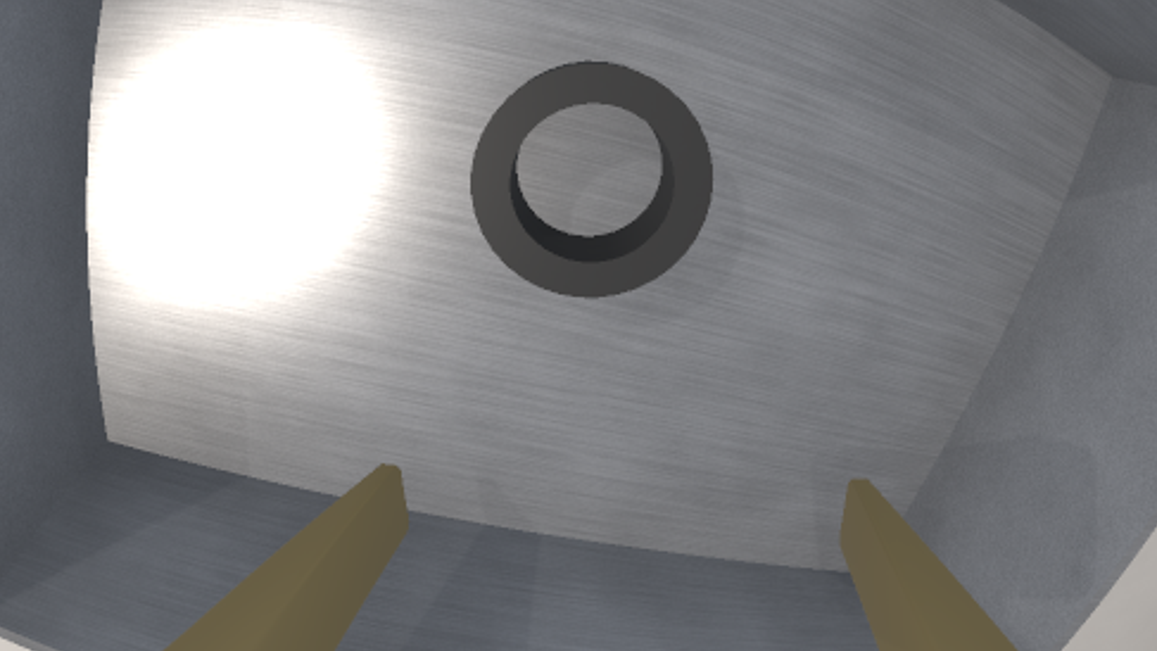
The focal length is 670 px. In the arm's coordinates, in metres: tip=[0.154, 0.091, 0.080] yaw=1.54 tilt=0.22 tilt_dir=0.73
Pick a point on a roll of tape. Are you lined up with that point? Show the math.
Roll of tape: pixel (592, 253)
Going straight down, the gripper lands at: (608, 419)
Gap right in the picture ≈ -0.004 m
Gap up in the picture ≈ 0.049 m
Picture right, in the arm's axes = (cos(yaw), sin(yaw)) = (cos(1.54), sin(1.54)) = (0.031, 1.000)
Picture up, in the arm's axes = (-sin(yaw), cos(yaw)) = (-1.000, 0.031)
Move = gap right × picture right + gap up × picture up = -0.004 × (0.031, 1.000) + 0.049 × (-1.000, 0.031) = (-0.049, -0.002) m
Target = tip + move = (0.154, 0.091) + (-0.049, -0.002) = (0.105, 0.089) m
Distance to move = √((-0.049)² + (-0.002)²) = 0.049 m
Lined up (within 0.02 m)? 0.049 ≥ 0.02, so no
